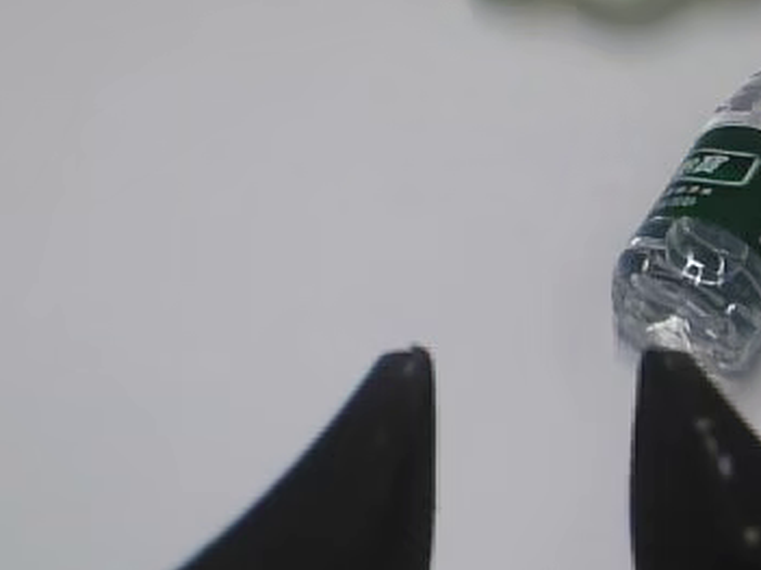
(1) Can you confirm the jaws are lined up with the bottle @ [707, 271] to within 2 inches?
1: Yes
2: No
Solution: 2
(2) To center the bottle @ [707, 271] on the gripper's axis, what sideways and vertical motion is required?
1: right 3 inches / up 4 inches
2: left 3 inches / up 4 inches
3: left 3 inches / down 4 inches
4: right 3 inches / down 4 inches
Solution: 4
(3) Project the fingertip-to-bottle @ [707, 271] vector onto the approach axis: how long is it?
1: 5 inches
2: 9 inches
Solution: 2
